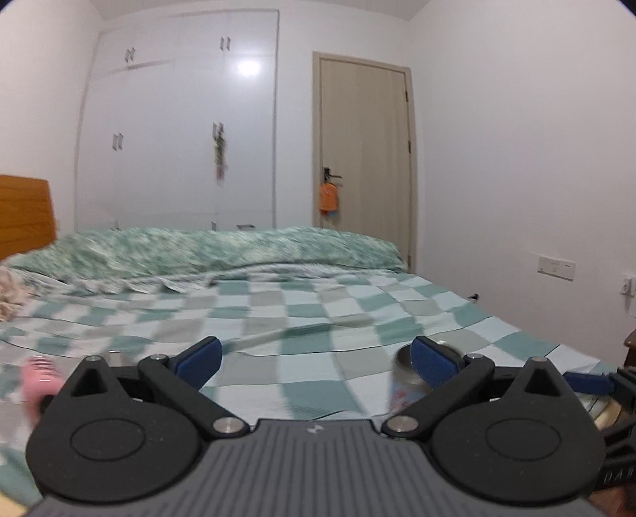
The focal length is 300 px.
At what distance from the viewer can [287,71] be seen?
6.503 feet

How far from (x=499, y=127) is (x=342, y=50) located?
4.769ft

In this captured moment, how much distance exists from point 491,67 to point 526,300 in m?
1.446

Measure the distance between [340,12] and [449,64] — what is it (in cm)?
111.2

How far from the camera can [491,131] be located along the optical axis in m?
1.495

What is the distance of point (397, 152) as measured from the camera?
229.6 cm

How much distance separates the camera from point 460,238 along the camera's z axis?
194.0 centimetres

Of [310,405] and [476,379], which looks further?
[310,405]

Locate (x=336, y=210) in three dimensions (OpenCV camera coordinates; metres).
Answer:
(0.146, -0.405, 2.266)

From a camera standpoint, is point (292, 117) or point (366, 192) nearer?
point (292, 117)

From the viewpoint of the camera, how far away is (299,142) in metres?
2.114

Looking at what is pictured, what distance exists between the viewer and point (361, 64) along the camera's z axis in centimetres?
208.4

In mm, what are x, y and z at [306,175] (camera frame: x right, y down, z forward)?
(-81, -663, 2175)

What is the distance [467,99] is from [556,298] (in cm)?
141.4

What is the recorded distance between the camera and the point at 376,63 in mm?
2108

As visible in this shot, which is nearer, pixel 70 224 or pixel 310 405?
pixel 310 405

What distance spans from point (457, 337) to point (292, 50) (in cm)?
238.8

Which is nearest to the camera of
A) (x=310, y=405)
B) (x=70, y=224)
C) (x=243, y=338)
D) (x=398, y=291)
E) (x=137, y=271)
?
(x=310, y=405)

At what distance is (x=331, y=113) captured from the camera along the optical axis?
2.122 m

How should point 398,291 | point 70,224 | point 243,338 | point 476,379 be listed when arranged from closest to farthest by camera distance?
point 476,379
point 243,338
point 398,291
point 70,224

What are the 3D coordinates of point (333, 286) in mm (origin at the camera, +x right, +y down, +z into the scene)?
(51, 74, 929)

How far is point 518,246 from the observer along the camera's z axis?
141.1 centimetres

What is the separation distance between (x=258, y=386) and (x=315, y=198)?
1.932m
